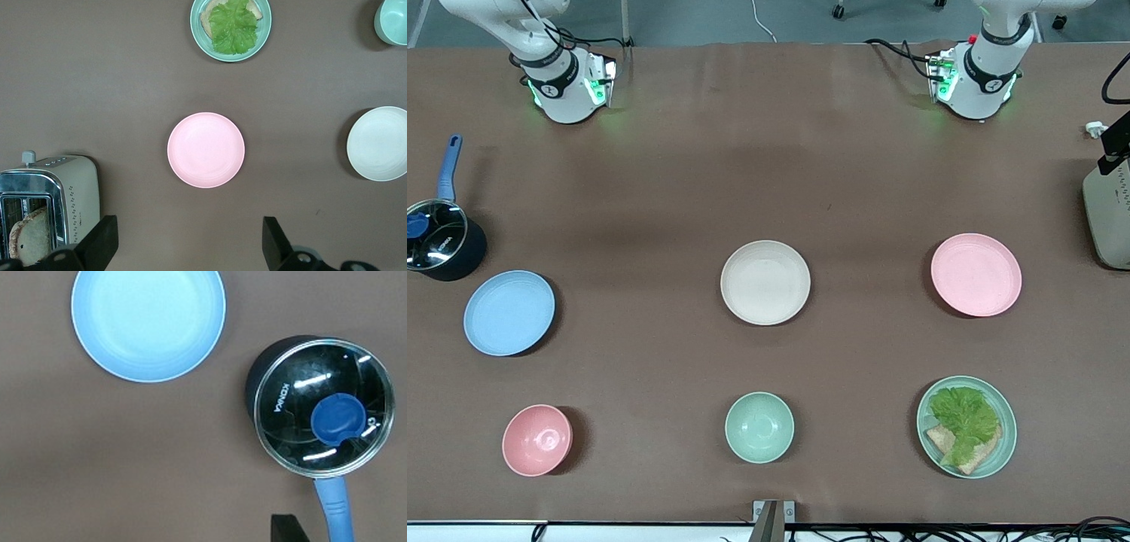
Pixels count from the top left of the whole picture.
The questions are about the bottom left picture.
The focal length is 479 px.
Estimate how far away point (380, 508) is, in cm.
68.1
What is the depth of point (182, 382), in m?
0.655
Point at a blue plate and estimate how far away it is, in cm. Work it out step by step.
Location: (148, 305)
Opposite edges: (70, 305), (226, 305)
Size in pixels = 226 - 70 = 156 px
True size: about 20.2 cm
Depth = focal length * true size / size in pixels = 479 * 20.2 / 156 = 62.0 cm
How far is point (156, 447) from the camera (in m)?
0.665
